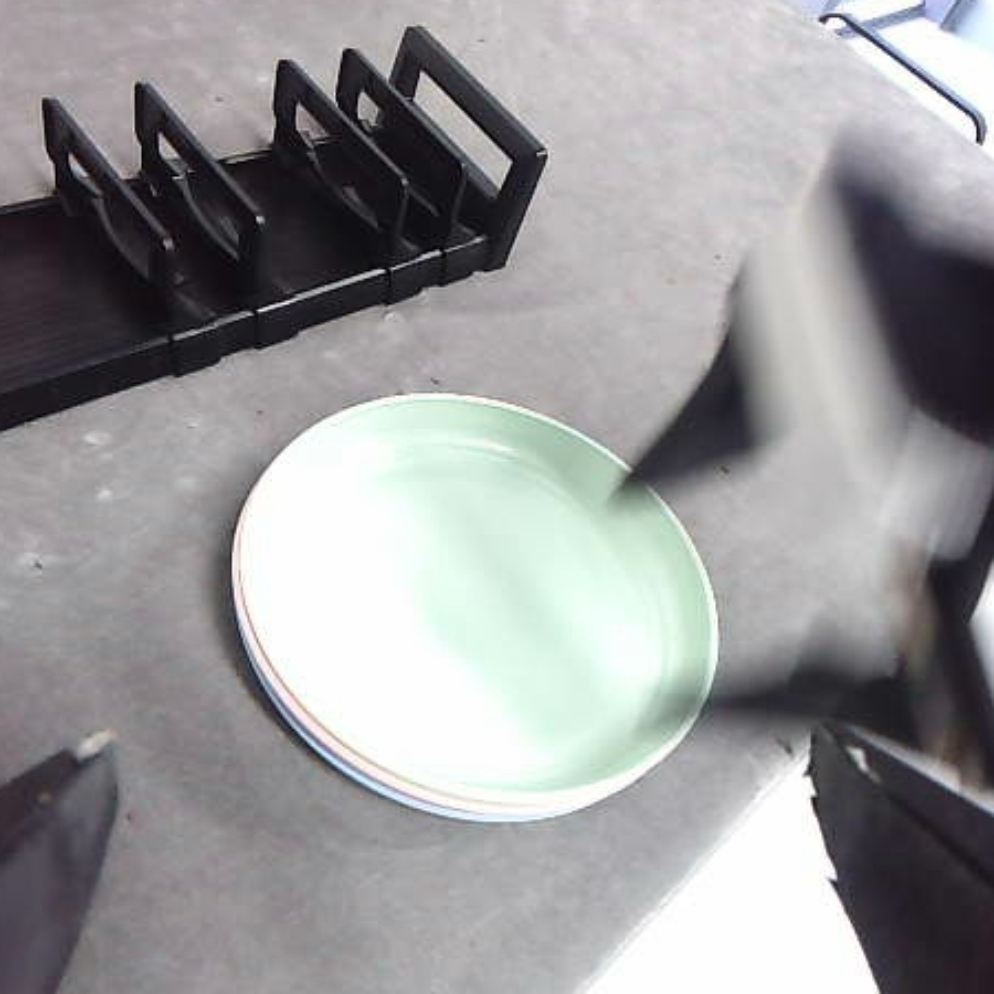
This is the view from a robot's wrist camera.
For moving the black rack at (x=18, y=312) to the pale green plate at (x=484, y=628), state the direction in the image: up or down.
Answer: down
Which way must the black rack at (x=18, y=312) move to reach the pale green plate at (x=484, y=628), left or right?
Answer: right
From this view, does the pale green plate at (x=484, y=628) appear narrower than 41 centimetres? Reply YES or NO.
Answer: YES
